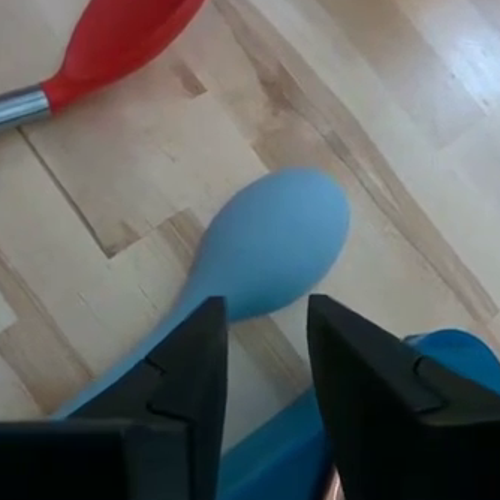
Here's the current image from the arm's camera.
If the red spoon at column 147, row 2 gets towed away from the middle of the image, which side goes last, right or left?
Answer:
right
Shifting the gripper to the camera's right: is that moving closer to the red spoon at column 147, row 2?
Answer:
no
